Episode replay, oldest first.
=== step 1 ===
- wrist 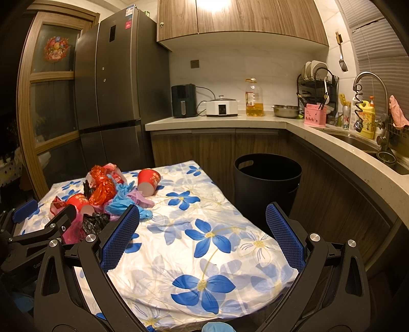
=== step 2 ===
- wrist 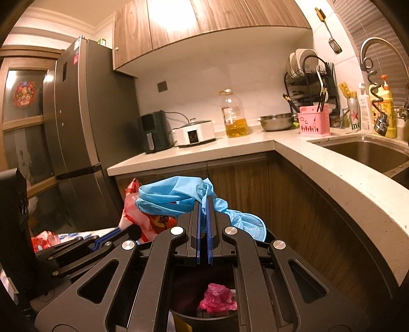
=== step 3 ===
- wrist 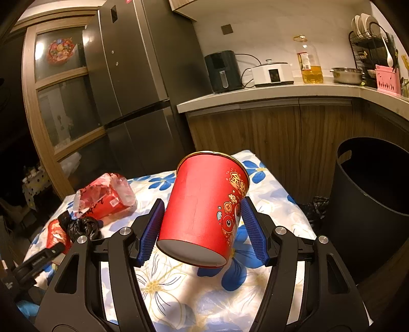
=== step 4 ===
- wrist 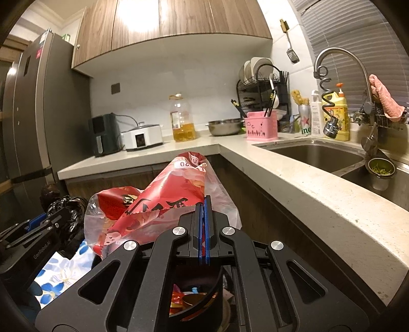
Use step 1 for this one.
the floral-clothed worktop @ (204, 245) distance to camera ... 28 cm
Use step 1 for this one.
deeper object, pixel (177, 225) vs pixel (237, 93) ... pixel (237, 93)
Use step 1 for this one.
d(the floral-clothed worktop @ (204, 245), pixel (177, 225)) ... 9 cm
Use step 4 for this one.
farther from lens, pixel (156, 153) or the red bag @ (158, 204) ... pixel (156, 153)
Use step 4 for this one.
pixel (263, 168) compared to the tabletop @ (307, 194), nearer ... the tabletop @ (307, 194)
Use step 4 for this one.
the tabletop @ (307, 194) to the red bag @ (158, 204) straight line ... 18 cm
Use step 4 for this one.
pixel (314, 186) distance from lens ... 18 cm
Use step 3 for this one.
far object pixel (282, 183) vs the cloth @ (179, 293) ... pixel (282, 183)
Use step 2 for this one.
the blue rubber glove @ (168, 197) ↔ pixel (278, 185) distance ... 70 cm
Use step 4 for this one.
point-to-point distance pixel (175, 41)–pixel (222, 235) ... 119 cm
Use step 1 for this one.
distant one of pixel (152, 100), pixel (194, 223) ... pixel (152, 100)
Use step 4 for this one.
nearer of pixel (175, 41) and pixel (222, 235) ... pixel (222, 235)
